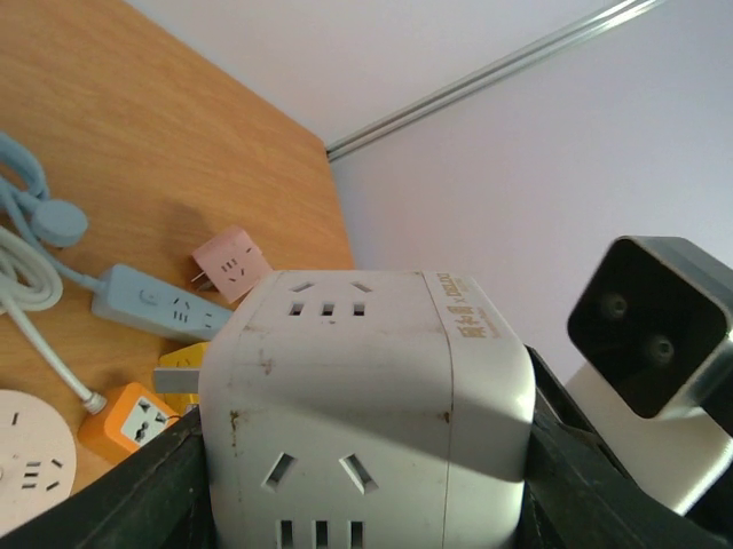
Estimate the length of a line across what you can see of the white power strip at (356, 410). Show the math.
Physical size ≈ 5.6 cm
Opposite edges: (201, 410), (531, 410)
Size in pixels = 531 - 201 = 330 px
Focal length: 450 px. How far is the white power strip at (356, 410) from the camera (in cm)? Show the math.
Distance = focal length · physical size / size in pixels = 450 · 5.6 / 330 = 7.6 cm
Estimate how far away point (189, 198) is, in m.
0.535
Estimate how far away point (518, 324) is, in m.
0.803
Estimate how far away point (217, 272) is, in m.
0.466
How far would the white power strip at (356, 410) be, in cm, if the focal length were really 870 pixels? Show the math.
Distance = focal length · physical size / size in pixels = 870 · 5.6 / 330 = 14.8 cm
